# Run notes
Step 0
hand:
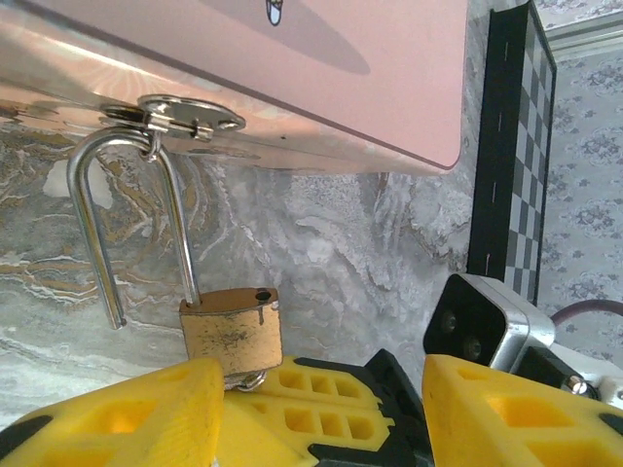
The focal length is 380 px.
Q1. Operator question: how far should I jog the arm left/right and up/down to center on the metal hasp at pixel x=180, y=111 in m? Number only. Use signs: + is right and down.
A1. -0.029, -0.061

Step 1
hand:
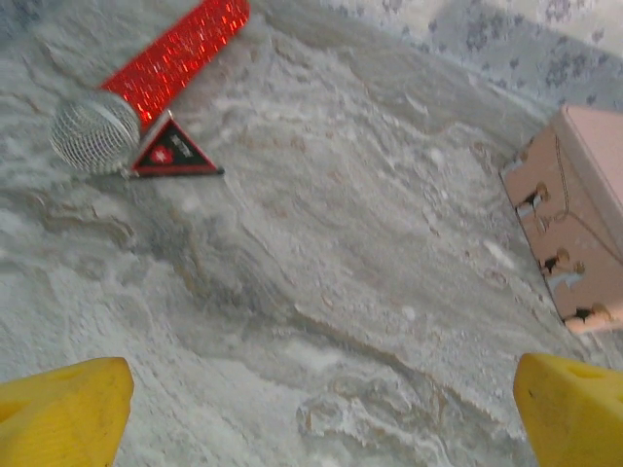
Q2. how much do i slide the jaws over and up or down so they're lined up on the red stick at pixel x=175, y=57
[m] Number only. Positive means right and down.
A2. -0.112, -0.068

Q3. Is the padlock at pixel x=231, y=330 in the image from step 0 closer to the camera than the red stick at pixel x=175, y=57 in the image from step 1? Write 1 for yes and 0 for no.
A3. 1

